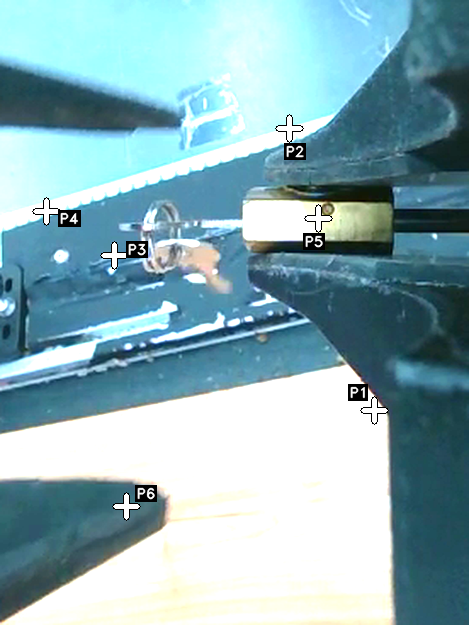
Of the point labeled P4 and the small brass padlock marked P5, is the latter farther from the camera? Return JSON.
{"result": false}
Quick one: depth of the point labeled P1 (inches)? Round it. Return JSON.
{"result_in": 16}
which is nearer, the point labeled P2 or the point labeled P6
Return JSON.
{"result": "point labeled P6"}
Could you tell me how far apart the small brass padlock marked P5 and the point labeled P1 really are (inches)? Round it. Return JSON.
{"result_in": 12}
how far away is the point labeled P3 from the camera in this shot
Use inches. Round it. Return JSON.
{"result_in": 19}
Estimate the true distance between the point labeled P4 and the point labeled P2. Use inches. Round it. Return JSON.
{"result_in": 7}
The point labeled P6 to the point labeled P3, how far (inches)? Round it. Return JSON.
{"result_in": 15}
